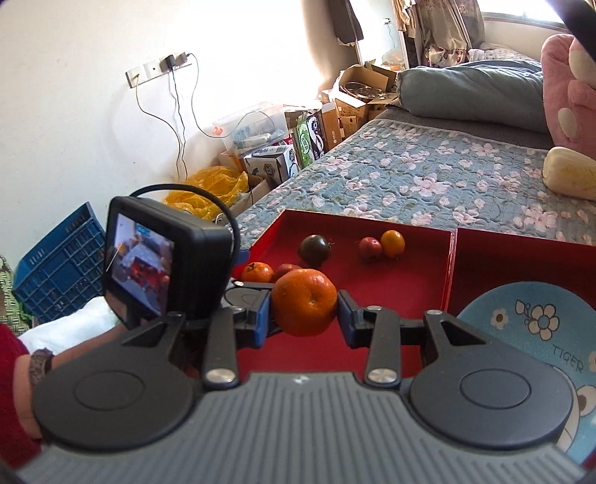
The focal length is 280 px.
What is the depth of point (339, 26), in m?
1.767
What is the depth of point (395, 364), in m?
0.061
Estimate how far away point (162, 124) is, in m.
1.124
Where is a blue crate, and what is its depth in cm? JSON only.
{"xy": [73, 254], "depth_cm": 70.5}
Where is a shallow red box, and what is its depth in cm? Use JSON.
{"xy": [412, 285], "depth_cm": 29.1}
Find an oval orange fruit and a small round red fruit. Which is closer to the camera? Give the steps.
Oval orange fruit: pixel (303, 296), depth ≈ 12.2 cm
Small round red fruit: pixel (369, 247), depth ≈ 32.5 cm
Depths: 12.2 < 32.5
Closer: oval orange fruit
